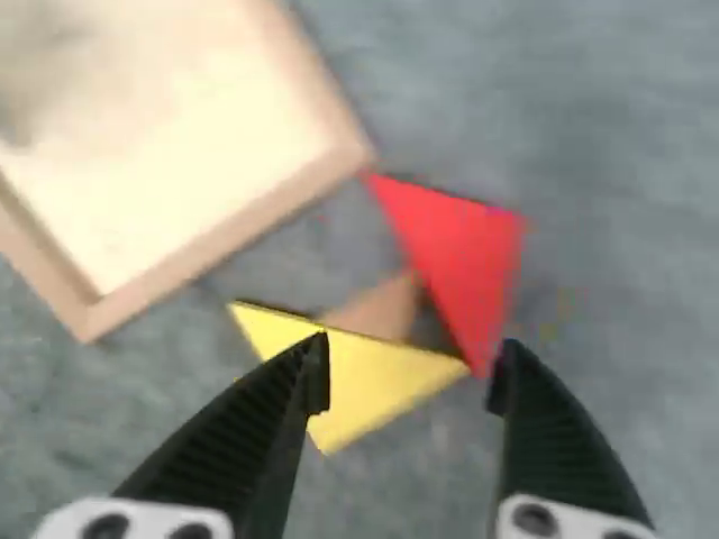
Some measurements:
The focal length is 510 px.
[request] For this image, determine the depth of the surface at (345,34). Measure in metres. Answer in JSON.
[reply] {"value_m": 0.185}
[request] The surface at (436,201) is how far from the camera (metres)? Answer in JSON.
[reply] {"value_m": 0.189}
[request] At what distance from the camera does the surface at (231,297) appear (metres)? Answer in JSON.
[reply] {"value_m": 0.188}
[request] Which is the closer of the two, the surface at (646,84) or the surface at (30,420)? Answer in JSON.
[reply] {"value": "surface at (30,420)"}
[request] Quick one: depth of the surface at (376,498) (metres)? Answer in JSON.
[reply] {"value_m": 0.212}
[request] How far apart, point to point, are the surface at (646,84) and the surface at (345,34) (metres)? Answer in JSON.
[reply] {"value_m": 0.129}
